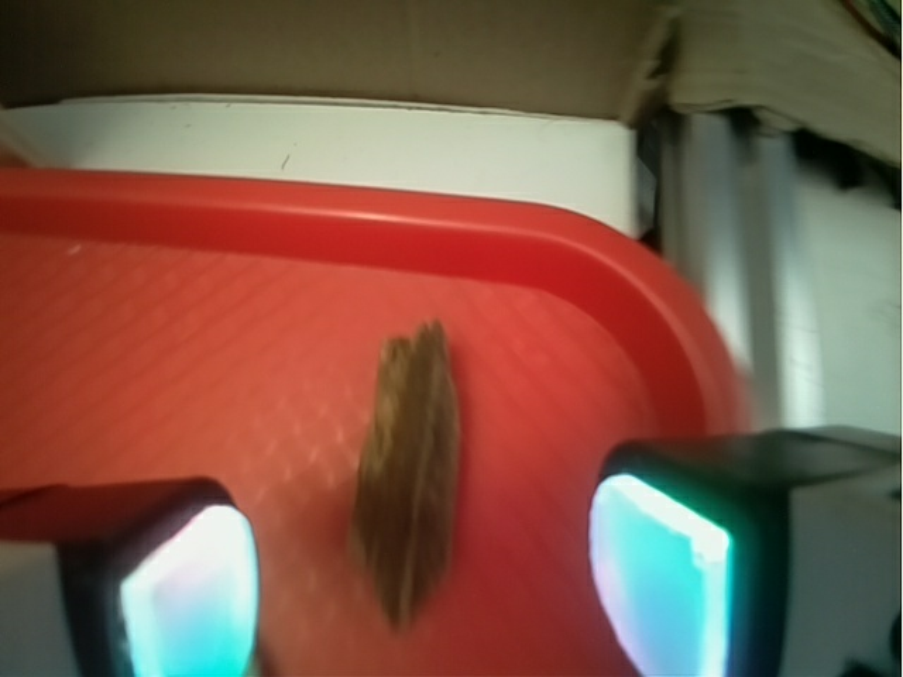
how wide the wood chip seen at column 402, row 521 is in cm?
2.3
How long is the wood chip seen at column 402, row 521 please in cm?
6.9
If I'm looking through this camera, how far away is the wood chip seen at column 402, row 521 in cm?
10.4
